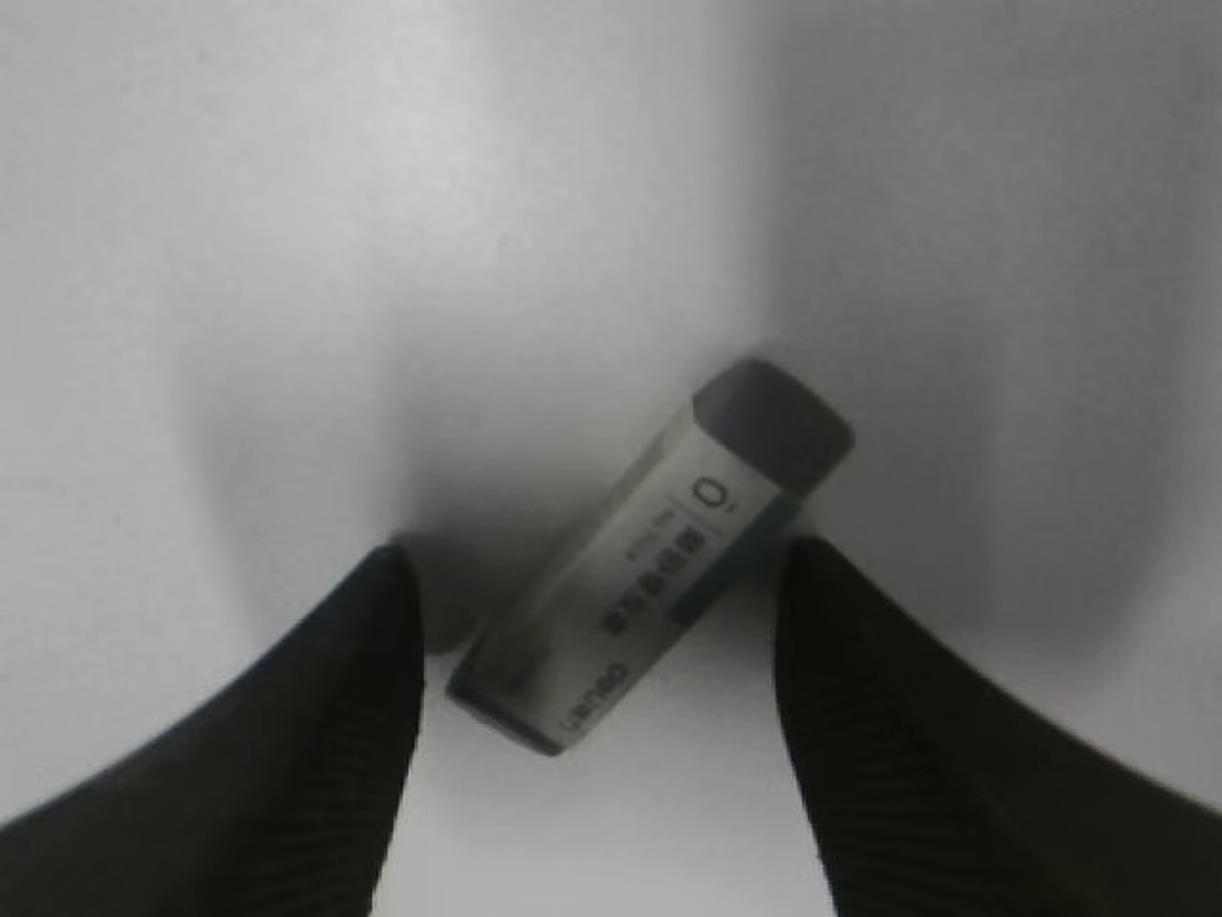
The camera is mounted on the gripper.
Do you know how wide the eraser at (655,579) is, in cm? Just the number.
1.8
what length is the eraser at (655,579)
Answer in cm. Just the number.
5.8
From the camera, how far is the eraser at (655,579), in cm? Just the number.
11.2
